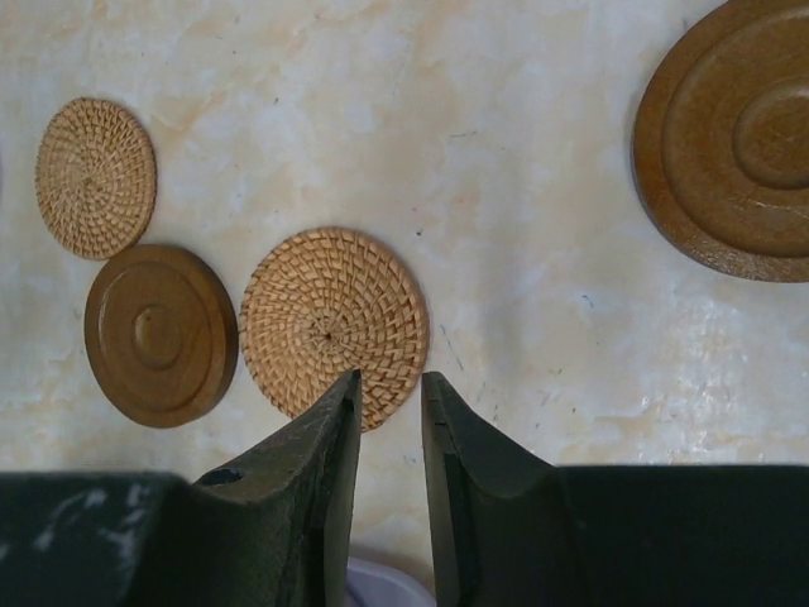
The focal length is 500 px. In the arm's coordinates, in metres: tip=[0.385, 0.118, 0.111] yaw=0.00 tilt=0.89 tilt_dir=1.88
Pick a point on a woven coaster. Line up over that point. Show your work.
Woven coaster: pixel (333, 306)
Where the gripper would land: (462, 343)
Error right in the picture ~ -0.066 m
Error up in the picture ~ 0.016 m
Picture right, in the arm's axes = (cos(yaw), sin(yaw)) = (cos(0.00), sin(0.00)) = (1.000, 0.000)
Picture up, in the arm's axes = (-sin(yaw), cos(yaw)) = (0.000, 1.000)
Move = error right * picture right + error up * picture up = -0.066 * (1.000, 0.000) + 0.016 * (0.000, 1.000) = (-0.066, 0.016) m
Target = tip + move = (0.385, 0.118) + (-0.066, 0.016) = (0.319, 0.134) m
Length of the move = sqrt((-0.066)**2 + 0.016**2) = 0.068 m
Lined up to begin with (within 0.02 m)? 0.068 >= 0.02, so no
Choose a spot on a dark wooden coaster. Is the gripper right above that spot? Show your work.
Dark wooden coaster: pixel (161, 335)
Where the gripper would land: (462, 343)
Error right in the picture ~ -0.181 m
Error up in the picture ~ -0.004 m
Picture right, in the arm's axes = (cos(yaw), sin(yaw)) = (cos(0.00), sin(0.00)) = (1.000, 0.000)
Picture up, in the arm's axes = (-sin(yaw), cos(yaw)) = (0.000, 1.000)
Move = error right * picture right + error up * picture up = -0.181 * (1.000, 0.000) + (-0.004) * (0.000, 1.000) = (-0.181, -0.004) m
Target = tip + move = (0.385, 0.118) + (-0.181, -0.004) = (0.204, 0.114) m
Length of the move = sqrt((-0.181)**2 + (-0.004)**2) = 0.181 m
Lined up (within 0.02 m)? 0.181 >= 0.02, so no
